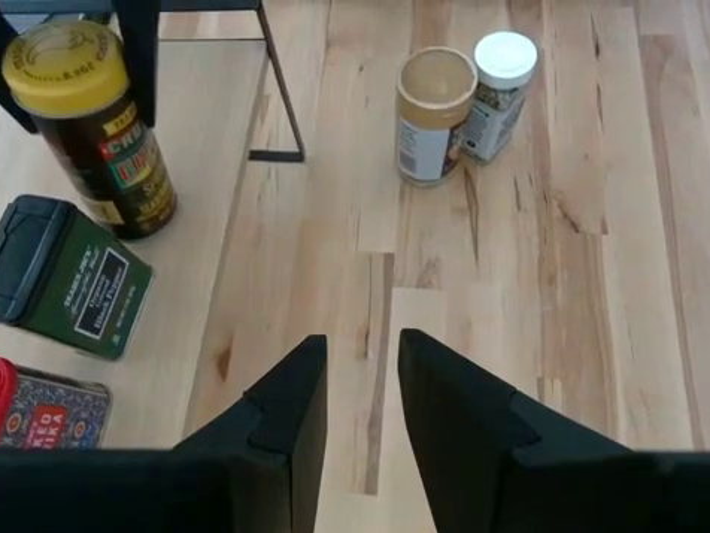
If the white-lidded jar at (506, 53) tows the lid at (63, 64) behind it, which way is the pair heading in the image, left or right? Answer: Right.
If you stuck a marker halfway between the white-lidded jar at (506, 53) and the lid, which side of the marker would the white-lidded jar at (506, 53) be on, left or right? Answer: Right.
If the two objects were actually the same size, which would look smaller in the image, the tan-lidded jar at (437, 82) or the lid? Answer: The tan-lidded jar.
